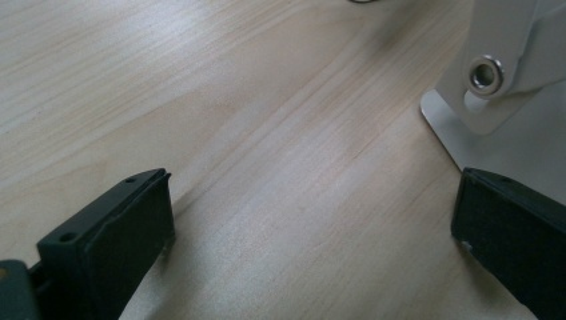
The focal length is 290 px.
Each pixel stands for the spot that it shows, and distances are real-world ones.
- What's the spatial distance between point [401, 168] and point [20, 176]? Reply in plain English.
- The distance separating point [401, 168] and point [20, 176] is roughly 143 mm.
- i need the depth for the metal rivet near [485, 72]
Reply in plain English.
- Seen from the camera, the metal rivet near [485, 72] lies at a depth of 69 mm.
- Camera-to-point [20, 151] range? Reply in plain English.
- Seen from the camera, point [20, 151] lies at a depth of 112 mm.
- Tell me how far into the scene point [20, 176] sits, measured from the camera. Reply in plain English.
- The camera sees point [20, 176] at a depth of 108 mm.
- Which is the more distant of point [409, 303] and point [401, 168]? Reply in plain English.
- Of point [409, 303] and point [401, 168], the more remote from the camera is point [401, 168].
- How far into the scene is point [423, 287], counting from the camera? Reply in plain English.
- Relative to the camera, point [423, 287] sits at a depth of 92 mm.
